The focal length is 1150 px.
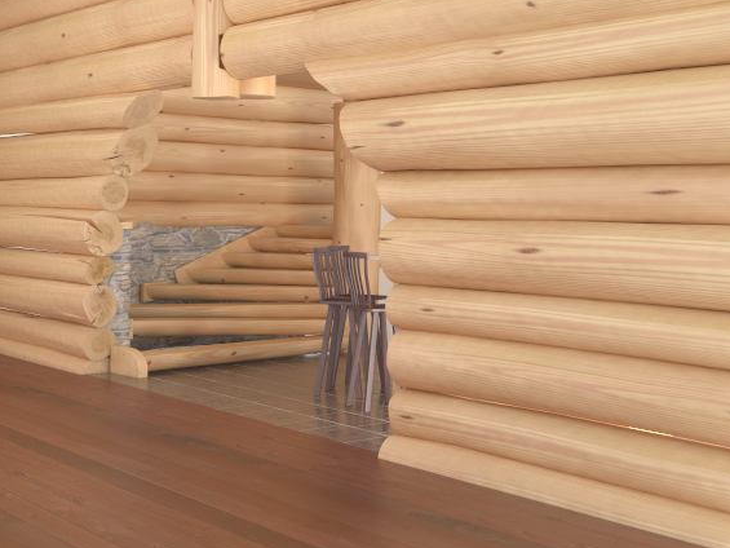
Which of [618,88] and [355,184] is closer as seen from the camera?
[618,88]

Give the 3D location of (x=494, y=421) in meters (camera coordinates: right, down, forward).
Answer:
(0.79, 0.91, 7.16)

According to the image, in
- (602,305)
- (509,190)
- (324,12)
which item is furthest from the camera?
(324,12)

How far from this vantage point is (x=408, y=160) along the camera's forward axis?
25.2 feet

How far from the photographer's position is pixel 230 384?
10.8m

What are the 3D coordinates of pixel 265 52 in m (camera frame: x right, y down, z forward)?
(-0.78, -1.73, 8.87)

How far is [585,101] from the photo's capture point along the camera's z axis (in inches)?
256

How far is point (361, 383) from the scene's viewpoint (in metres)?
10.2

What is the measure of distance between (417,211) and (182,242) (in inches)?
244

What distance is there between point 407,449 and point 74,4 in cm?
639

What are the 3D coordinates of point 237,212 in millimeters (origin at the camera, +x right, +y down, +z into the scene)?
(-1550, -743, 13807)

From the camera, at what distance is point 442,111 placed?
7.36 metres

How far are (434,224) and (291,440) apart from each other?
6.53ft

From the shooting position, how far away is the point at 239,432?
8.60 m

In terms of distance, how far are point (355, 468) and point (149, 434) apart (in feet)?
5.84

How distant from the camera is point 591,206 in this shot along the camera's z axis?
6672 millimetres

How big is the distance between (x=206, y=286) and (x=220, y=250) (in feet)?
2.66

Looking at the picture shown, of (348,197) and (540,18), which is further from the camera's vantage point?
(348,197)

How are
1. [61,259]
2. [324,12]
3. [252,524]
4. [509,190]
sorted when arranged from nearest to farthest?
[252,524]
[509,190]
[324,12]
[61,259]

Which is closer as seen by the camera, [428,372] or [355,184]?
[428,372]

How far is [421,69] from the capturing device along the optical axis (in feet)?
24.9

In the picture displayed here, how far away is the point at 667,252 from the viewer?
6.15 meters

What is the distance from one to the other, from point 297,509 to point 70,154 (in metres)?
6.24
